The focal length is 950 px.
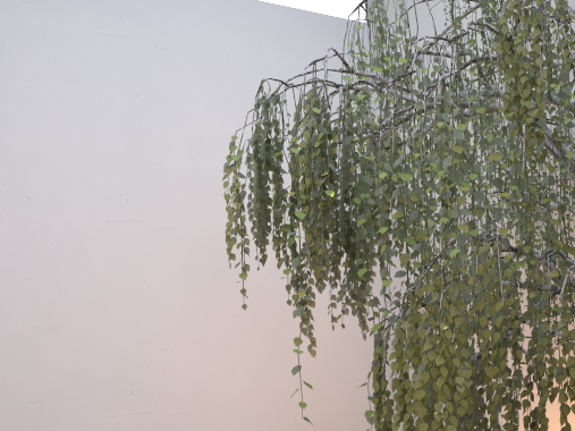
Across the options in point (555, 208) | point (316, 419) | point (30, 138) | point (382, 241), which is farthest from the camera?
point (316, 419)

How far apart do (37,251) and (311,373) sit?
139 centimetres

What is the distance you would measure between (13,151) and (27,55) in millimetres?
445

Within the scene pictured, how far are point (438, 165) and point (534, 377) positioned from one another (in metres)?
0.54

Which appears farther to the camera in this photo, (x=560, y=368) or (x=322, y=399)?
(x=322, y=399)

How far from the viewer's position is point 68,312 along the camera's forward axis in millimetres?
4509

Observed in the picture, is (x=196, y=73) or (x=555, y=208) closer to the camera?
(x=555, y=208)

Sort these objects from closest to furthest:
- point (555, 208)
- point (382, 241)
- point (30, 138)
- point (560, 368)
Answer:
1. point (560, 368)
2. point (382, 241)
3. point (555, 208)
4. point (30, 138)

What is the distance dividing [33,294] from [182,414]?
0.83 m

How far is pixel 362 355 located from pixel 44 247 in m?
1.62

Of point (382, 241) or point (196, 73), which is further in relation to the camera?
point (196, 73)

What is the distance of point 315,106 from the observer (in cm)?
271

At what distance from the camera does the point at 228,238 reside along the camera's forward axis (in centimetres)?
286

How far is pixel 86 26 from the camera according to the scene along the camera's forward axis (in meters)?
4.83

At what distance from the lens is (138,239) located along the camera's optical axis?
4711 mm

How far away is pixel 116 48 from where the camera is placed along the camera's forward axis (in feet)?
16.0

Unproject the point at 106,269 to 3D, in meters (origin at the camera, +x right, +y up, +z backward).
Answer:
(-0.78, -0.25, -4.62)

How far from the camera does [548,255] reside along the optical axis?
2135 mm

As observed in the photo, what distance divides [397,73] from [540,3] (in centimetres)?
99

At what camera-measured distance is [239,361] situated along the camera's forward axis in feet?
15.7

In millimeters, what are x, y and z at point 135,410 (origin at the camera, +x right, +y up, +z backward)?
(-651, -875, -4535)

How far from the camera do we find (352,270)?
2820 millimetres

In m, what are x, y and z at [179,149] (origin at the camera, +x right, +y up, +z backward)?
(-0.50, 0.31, -4.89)
